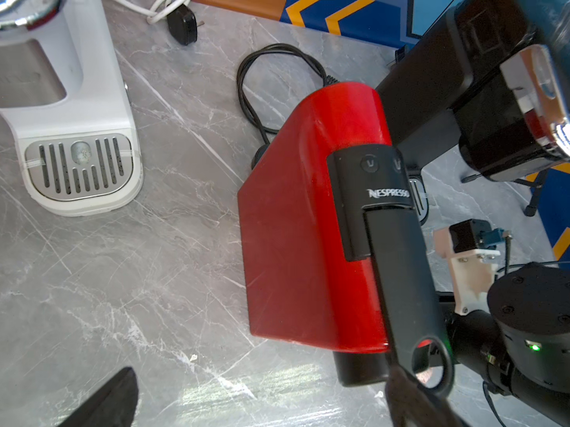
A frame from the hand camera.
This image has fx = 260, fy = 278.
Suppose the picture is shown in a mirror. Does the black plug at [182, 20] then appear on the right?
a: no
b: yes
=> b: yes
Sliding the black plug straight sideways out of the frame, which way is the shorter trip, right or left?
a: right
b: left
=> b: left
